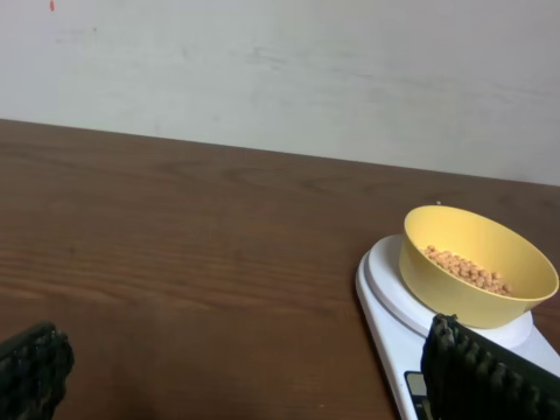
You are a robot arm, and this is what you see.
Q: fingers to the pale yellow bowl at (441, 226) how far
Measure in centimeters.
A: The gap is 32.5 cm.
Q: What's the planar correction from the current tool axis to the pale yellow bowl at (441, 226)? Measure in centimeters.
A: Move 18.4 cm to the right and 10.1 cm down.
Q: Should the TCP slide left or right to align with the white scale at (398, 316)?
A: My answer: right.
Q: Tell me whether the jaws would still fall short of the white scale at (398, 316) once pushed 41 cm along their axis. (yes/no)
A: no
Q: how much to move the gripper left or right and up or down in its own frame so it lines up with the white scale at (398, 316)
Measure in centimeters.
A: To center the white scale at (398, 316) on the tool axis, the gripper moves 12.0 cm to the right and 13.8 cm down.
